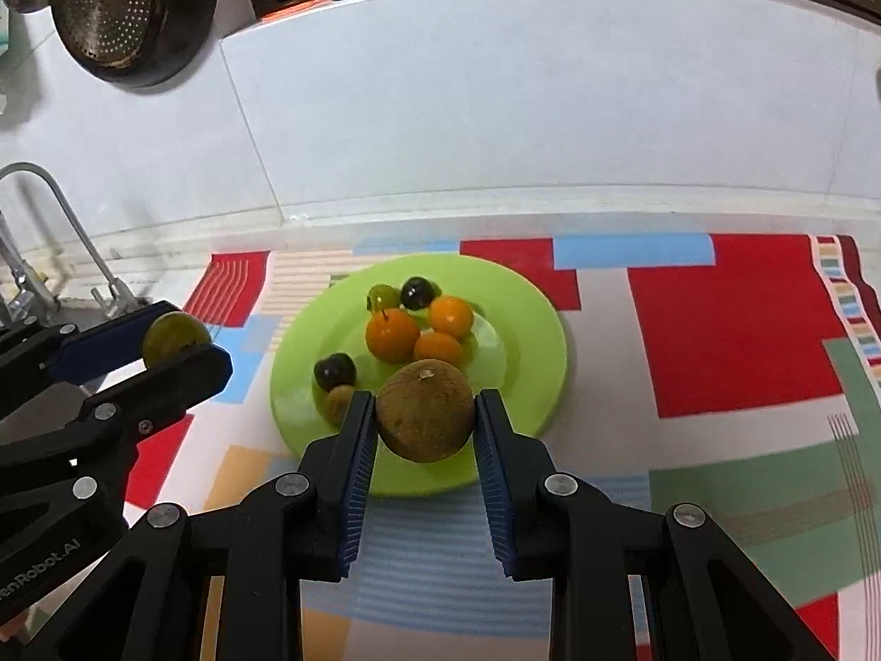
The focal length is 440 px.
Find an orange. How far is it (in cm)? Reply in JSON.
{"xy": [392, 334], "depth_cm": 30.8}
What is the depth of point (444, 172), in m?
0.381
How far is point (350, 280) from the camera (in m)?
0.383
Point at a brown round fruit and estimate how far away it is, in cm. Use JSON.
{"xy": [424, 410], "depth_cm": 10.7}
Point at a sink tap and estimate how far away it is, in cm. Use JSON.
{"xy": [121, 301], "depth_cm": 43.7}
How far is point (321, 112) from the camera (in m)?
0.355
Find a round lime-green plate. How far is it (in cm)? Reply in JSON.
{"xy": [518, 343], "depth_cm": 30.9}
